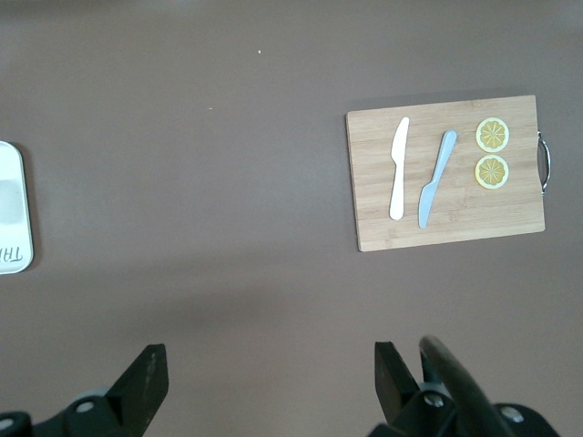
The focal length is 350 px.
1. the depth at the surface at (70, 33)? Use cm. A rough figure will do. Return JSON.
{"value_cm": 58}
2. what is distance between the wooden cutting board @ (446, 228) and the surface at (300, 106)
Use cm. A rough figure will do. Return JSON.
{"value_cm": 33}
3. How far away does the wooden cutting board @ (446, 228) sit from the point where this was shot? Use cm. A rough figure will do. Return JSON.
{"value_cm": 60}
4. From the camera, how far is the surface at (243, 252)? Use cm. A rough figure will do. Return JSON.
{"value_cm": 60}
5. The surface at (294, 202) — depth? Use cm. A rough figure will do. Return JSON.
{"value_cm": 60}
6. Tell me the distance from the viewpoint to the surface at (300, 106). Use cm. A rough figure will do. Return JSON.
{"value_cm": 60}
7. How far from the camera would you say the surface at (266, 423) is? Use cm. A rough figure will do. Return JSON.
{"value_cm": 62}
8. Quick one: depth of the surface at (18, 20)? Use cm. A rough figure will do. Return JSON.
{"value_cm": 58}
